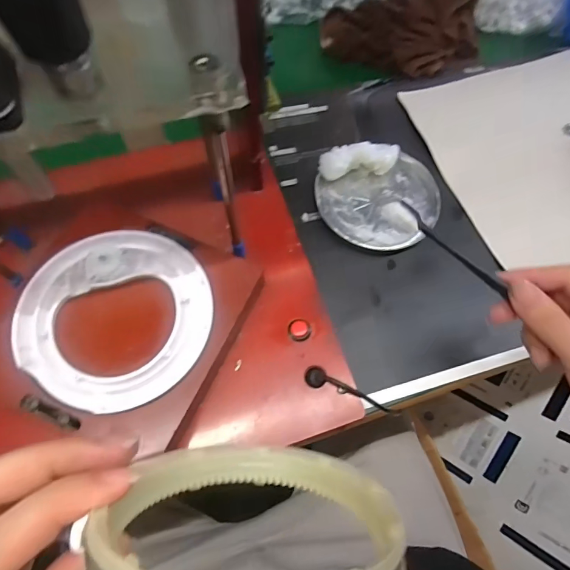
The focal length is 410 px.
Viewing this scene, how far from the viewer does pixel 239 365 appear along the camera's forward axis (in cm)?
31.8

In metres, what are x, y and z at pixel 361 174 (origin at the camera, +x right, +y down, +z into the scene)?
(0.084, -0.121, 0.445)

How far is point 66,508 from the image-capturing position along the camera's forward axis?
14.7cm

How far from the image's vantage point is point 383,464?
51.3 cm

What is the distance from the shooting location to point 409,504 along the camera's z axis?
0.491 m

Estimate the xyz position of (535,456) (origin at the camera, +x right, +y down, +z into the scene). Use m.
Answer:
(0.509, 0.348, 0.789)

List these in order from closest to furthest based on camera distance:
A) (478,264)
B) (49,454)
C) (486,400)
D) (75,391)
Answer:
(49,454), (75,391), (478,264), (486,400)

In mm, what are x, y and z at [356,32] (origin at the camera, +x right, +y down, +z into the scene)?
(87, -305, 496)

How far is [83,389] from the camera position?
279 mm

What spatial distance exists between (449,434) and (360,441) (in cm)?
48.3

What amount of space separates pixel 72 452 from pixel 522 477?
2.913 ft

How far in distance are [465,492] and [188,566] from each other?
624mm

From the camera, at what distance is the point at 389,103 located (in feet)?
1.577

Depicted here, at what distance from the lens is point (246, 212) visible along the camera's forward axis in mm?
370

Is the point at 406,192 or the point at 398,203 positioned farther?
the point at 406,192

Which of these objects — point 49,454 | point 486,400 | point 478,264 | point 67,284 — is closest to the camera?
point 49,454

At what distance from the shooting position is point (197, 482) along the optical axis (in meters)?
0.201

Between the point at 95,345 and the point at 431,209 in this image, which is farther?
the point at 431,209

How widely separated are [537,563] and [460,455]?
0.236 meters

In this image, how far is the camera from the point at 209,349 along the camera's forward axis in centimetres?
29.3

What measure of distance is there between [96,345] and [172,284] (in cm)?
6.7

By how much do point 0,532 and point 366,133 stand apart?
457mm

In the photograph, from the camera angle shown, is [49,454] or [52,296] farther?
[52,296]
